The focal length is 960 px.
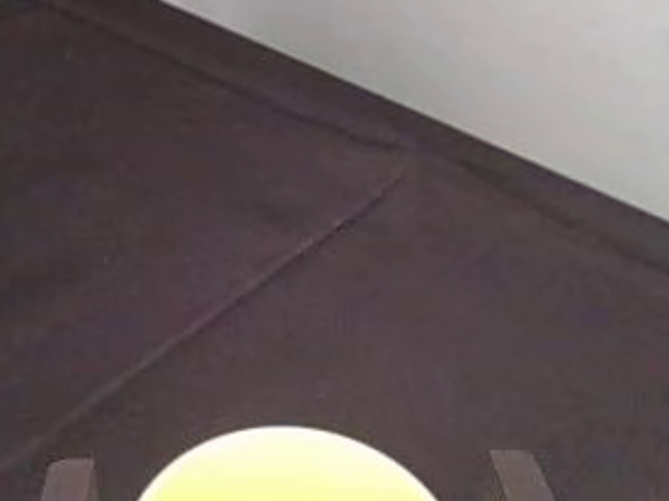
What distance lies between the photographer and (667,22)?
668mm

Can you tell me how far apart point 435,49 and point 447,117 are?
61 mm

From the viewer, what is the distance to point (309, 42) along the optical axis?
89.1cm

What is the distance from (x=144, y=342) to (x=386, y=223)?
12.5 cm

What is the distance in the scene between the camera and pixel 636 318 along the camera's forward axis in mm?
387

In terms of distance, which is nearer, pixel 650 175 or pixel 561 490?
pixel 561 490

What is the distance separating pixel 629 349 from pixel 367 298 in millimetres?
99

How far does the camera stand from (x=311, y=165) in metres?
0.453

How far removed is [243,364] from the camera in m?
0.347

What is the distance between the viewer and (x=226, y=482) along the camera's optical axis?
0.200 meters

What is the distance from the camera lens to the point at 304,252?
40.3 centimetres

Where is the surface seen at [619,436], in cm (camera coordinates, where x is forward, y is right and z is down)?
(33.9, 9.5, 6.3)

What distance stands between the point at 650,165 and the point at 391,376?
444mm

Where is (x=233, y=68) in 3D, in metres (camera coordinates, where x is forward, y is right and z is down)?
(0.521, -0.056, -0.101)

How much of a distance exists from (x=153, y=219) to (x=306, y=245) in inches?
2.65

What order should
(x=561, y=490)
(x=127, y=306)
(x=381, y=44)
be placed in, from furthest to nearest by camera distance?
(x=381, y=44) > (x=127, y=306) > (x=561, y=490)

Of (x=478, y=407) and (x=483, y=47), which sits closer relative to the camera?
(x=478, y=407)

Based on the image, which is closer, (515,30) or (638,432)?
(638,432)

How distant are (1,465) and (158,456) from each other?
5.0cm

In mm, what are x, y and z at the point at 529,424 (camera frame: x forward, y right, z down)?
(339, 66, 59)

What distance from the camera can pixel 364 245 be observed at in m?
0.407

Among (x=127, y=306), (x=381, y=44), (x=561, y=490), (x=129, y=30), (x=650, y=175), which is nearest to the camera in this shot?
(x=561, y=490)

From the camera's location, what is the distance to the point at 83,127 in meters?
0.461
